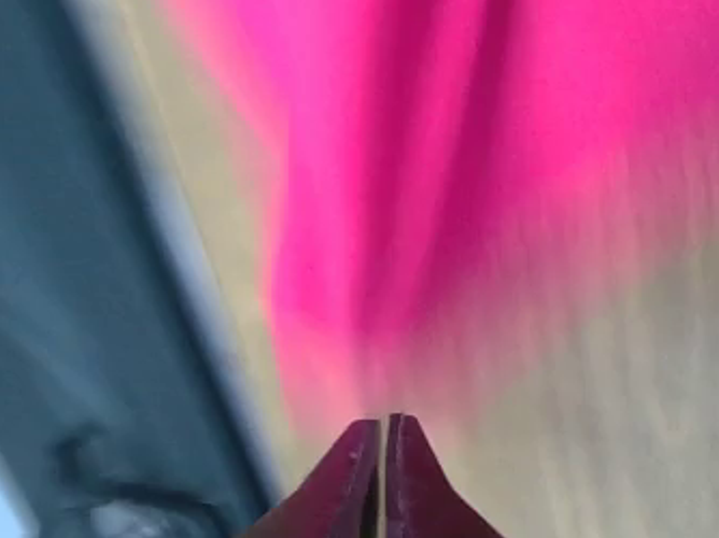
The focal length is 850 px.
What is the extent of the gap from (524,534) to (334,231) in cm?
9.2

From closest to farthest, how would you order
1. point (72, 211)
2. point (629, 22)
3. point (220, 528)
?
point (629, 22) < point (72, 211) < point (220, 528)

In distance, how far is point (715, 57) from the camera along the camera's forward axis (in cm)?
12.9

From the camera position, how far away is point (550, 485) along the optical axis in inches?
7.70

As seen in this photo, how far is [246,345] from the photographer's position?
0.746ft

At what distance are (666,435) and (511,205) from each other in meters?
0.058

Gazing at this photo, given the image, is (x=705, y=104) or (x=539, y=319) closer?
(x=705, y=104)

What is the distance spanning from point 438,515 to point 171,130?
0.435 feet

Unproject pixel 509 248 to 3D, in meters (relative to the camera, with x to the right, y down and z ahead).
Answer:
(0.030, -0.004, 0.167)

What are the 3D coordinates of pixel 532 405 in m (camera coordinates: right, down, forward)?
(0.039, 0.030, 0.186)

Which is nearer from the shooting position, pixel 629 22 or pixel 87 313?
pixel 629 22

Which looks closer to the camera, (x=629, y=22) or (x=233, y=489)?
(x=629, y=22)

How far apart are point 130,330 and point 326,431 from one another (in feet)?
0.209

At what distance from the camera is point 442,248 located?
17.6cm

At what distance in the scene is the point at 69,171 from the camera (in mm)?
220

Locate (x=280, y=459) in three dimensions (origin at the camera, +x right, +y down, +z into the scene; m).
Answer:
(-0.023, 0.055, 0.246)

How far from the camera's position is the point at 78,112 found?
0.685 feet

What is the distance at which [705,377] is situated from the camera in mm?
158

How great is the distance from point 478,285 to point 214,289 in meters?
0.077

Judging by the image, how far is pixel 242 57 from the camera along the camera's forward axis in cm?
17.8

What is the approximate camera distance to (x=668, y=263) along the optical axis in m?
0.150

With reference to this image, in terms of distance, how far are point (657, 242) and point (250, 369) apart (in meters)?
0.120

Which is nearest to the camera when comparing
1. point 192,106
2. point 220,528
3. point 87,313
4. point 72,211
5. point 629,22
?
point 629,22
